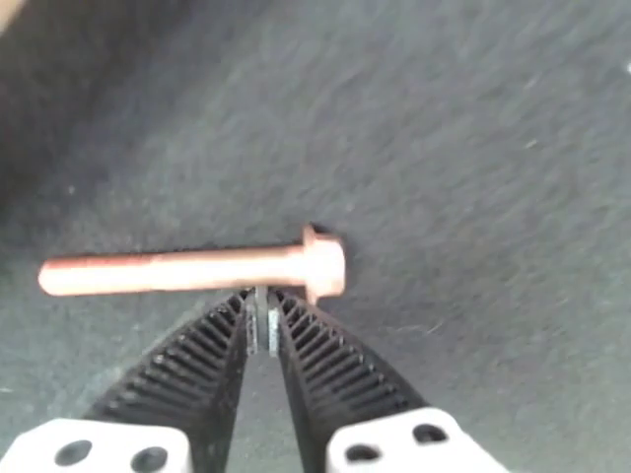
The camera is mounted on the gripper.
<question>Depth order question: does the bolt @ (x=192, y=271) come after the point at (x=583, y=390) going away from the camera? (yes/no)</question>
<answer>No.</answer>
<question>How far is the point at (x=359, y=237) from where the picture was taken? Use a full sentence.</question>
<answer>Judging by eye, the point at (x=359, y=237) is 12.9 cm from the camera.</answer>
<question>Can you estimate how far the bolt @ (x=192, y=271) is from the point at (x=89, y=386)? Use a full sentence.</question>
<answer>distance from the point at (x=89, y=386) to the bolt @ (x=192, y=271) is roughly 7.3 cm</answer>
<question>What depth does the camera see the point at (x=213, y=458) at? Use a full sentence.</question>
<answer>The point at (x=213, y=458) has a depth from the camera of 8.7 cm.</answer>
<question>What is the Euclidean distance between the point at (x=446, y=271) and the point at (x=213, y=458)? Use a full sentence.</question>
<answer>The direct distance between the point at (x=446, y=271) and the point at (x=213, y=458) works out to 8.7 cm.</answer>
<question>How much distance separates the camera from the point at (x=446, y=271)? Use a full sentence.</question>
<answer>Measured from the camera, the point at (x=446, y=271) is 14.0 cm away.</answer>
